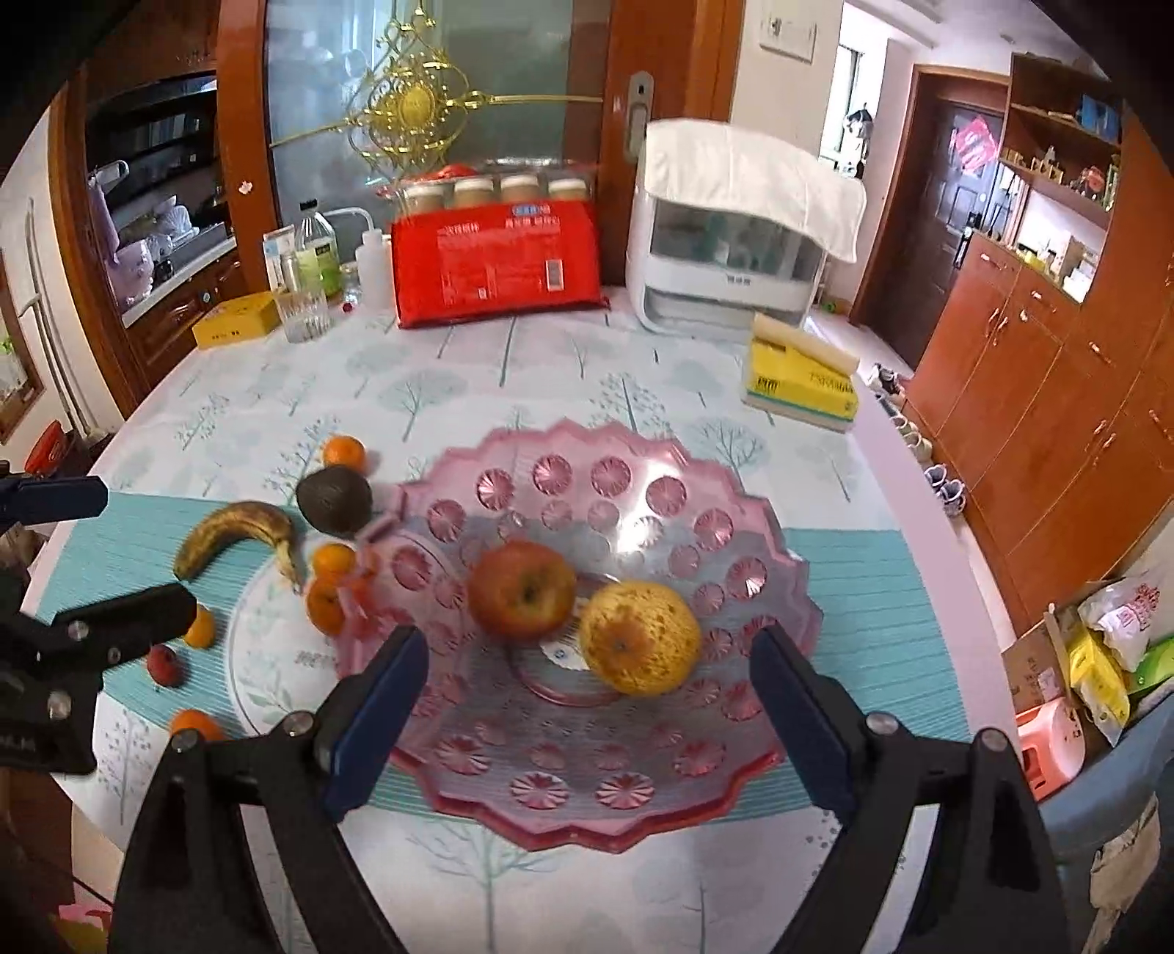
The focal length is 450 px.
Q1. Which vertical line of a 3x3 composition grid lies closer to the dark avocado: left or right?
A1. left

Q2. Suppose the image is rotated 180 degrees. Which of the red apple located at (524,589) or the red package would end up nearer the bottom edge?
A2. the red package

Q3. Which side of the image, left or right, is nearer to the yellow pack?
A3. right

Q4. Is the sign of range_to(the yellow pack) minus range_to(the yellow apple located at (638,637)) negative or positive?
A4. positive

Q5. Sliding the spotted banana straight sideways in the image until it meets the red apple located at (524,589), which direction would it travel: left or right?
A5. right

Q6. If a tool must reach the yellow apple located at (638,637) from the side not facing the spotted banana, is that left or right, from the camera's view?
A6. right

